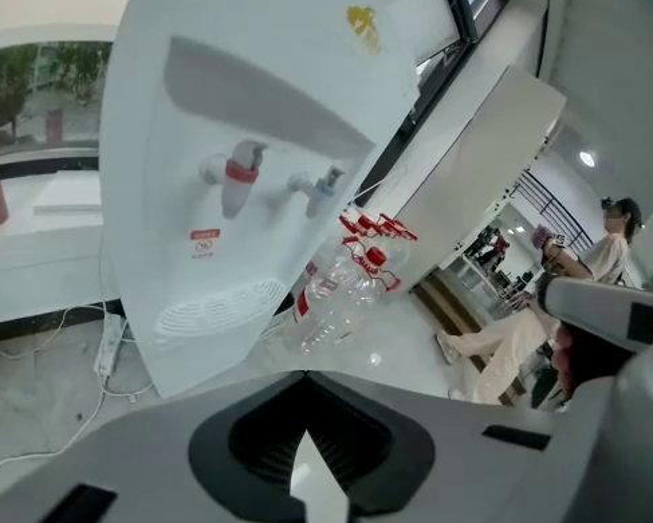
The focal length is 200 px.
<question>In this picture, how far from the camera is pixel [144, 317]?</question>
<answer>0.16 meters</answer>
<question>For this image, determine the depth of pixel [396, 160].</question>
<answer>1.32 meters</answer>
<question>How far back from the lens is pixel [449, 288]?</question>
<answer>1.79 meters</answer>
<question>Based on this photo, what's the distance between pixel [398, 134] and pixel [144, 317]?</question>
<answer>1.61 meters</answer>
